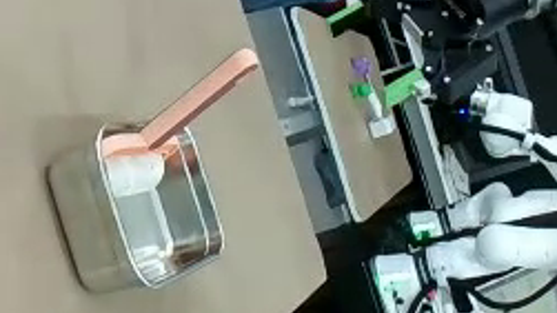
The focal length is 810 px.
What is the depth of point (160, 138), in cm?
63.4
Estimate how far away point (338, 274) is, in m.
2.064
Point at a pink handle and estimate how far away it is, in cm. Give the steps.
Pixel: (240, 65)
Endpoints: (144, 143), (254, 53)
Size in pixels = √((254 - 144)² + (143 - 53)²) = 142 px
Actual size ≈ 11.1 cm
Depth = focal length × actual size / size in pixels = 810 × 11.1 / 142 = 63.3 cm
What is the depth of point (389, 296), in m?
2.071
